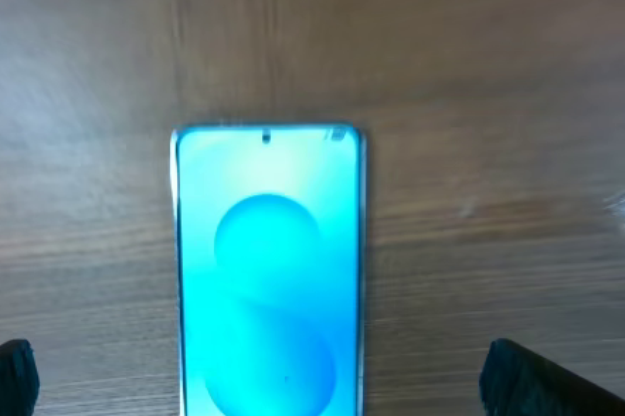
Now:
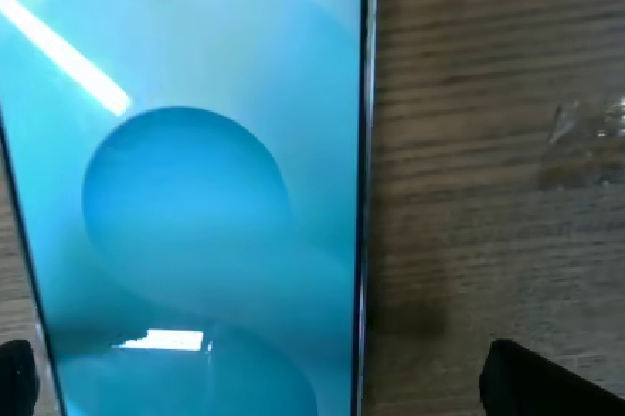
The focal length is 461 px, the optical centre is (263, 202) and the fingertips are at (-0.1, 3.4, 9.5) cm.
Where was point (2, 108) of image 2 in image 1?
[180, 193]
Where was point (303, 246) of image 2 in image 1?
[327, 270]
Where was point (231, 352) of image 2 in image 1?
[284, 332]
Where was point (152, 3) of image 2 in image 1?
[260, 146]
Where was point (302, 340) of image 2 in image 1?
[326, 326]
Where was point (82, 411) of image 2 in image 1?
[193, 370]
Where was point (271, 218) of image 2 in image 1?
[311, 253]
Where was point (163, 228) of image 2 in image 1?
[253, 257]
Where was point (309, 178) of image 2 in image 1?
[332, 233]
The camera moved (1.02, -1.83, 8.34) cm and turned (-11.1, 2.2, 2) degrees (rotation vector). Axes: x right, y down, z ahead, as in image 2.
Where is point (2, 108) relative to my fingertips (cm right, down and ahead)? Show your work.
Match in image 1: (180, 193)
Lens distortion: small
With the camera's turn undone = (180, 193) rotated by (11.1, -2.2, -2) degrees = (158, 105)
Disparity in x = 158 - 2 = 156 px
Pixels from centre = 158 - 263 = -105 px
Depth = (focal length * move right - pixels from centre * move ahead) / disparity = (461 * 1.02 - (-105) * 8.34) / 156 = (470.22 - (-875.7)) / 156 = 1345.92 / 156 = 8.6 cm
Right of the camera = (x - centre x) * depth / focal length = (2 - 263) * 8.6 / 461 = -4.9 cm
Down from the camera = (y - centre y) * depth / focal length = (108 - 202) * 8.6 / 461 = -1.8 cm
Offset = (right, down, depth) - fingertips = (-4.9, -1.8, 8.6) - (-0.1, 3.4, 9.5) = (-4.8, -5.2, -0.9) cm
Would the fingertips close on that exact spot? no
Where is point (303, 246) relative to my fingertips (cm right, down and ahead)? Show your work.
Match in image 1: (327, 270)
Lens distortion: small
With the camera's turn undone = (327, 270) rotated by (11.1, -2.2, -2) degrees = (309, 178)
Disparity in y = 178 - 246 = -68 px
Pixels from centre = 178 - 202 = -24 px
Depth = (focal length * move down - pixels from centre * move ahead) / disparity = (461 * (-1.83) - (-24) * 8.34) / (-68) = (-843.63 - (-200.16)) / (-68) = -643.47 / (-68) = 9.5 cm
Right of the camera = (x - centre x) * depth / focal length = (303 - 263) * 9.5 / 461 = 0.8 cm
Down from the camera = (y - centre y) * depth / focal length = (246 - 202) * 9.5 / 461 = 0.9 cm
Offset = (right, down, depth) - fingertips = (0.8, 0.9, 9.5) - (-0.1, 3.4, 9.5) = (0.9, -2.5, 0.0) cm
Would the fingertips close on that exact spot? no
